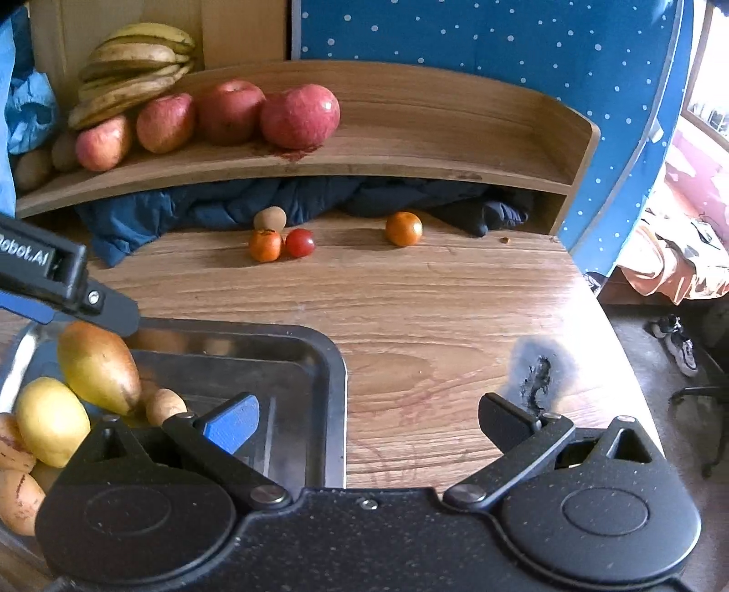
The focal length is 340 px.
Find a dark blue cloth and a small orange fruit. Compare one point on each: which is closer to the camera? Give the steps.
Dark blue cloth: at (125, 222), depth ≈ 26.1 cm
Small orange fruit: at (403, 229), depth ≈ 28.8 cm
Depths: 26.1 < 28.8
Answer: dark blue cloth
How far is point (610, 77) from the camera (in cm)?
24.4
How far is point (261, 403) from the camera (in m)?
0.201
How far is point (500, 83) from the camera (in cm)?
29.6
